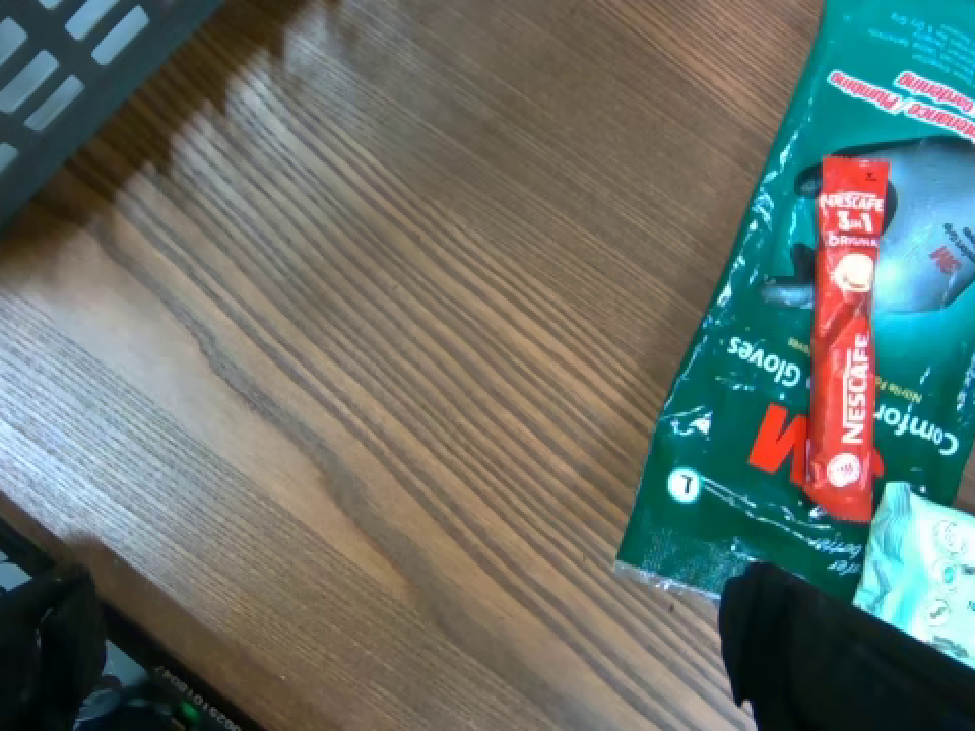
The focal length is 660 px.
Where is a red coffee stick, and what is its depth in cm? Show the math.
Position in the image: (852, 202)
Edges: (838, 518), (855, 161)
Apparent size = √((855 - 838)² + (518 - 161)²) = 357 px
Real size ≈ 15.4 cm
Depth = focal length × real size / apparent size = 660 × 15.4 / 357 = 28.5 cm
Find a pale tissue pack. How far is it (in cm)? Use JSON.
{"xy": [963, 581], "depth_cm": 26.5}
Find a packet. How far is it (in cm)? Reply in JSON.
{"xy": [929, 94], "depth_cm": 28.6}
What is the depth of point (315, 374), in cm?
29.9
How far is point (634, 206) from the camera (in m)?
0.302
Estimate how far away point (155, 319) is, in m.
0.299
